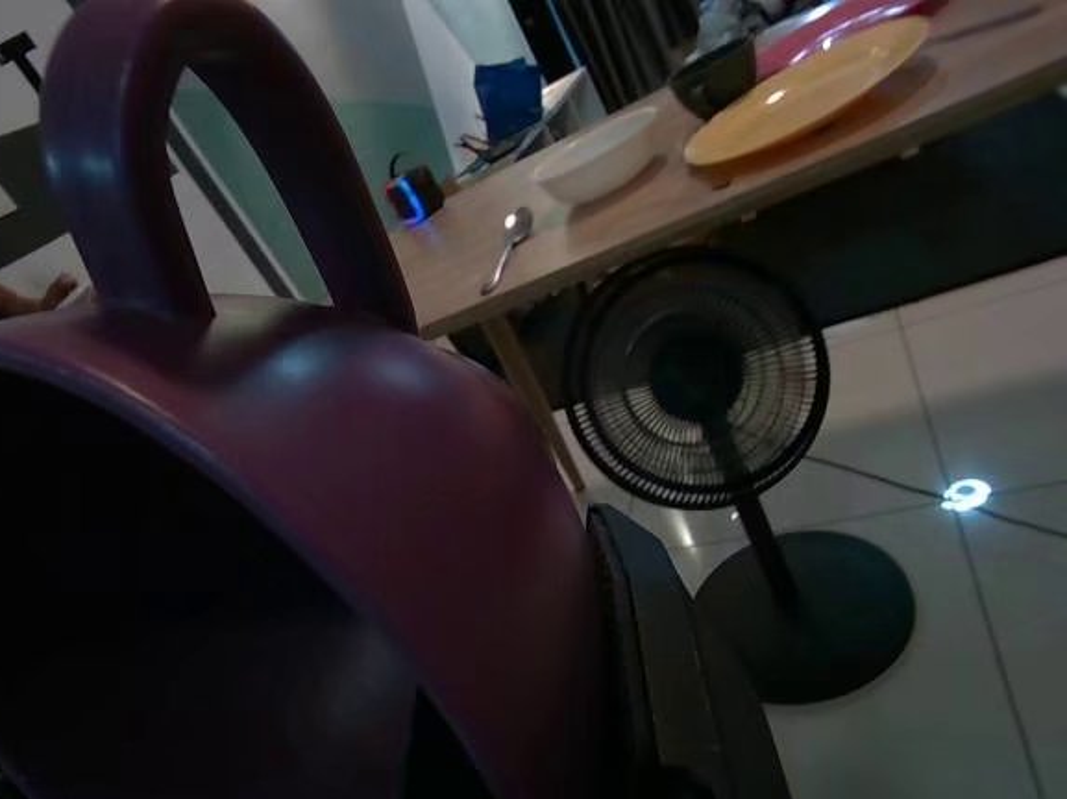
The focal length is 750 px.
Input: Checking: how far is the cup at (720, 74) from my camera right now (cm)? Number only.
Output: 76.2
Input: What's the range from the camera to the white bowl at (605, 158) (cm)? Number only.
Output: 77.2
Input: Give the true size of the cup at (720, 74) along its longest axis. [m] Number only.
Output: 0.088
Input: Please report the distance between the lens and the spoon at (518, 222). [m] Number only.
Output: 0.815
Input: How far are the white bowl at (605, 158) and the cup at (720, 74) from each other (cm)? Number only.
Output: 14.0
